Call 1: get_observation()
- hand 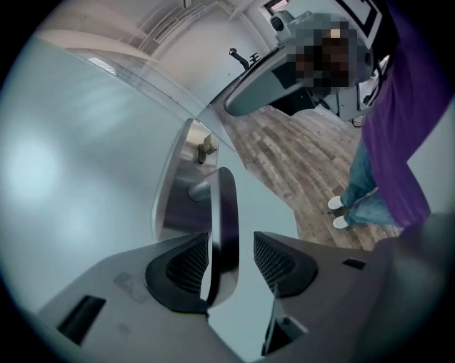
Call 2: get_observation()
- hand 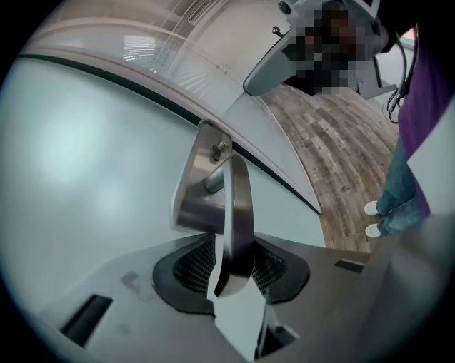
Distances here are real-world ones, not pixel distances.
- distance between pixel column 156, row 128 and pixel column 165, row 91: 79mm
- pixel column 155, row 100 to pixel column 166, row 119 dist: 51mm
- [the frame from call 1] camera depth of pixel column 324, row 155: 820mm
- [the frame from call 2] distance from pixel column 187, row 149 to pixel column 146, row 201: 100mm
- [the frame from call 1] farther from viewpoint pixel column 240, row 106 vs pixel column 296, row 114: pixel column 296, row 114
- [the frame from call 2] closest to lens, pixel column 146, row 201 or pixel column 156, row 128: pixel column 146, row 201
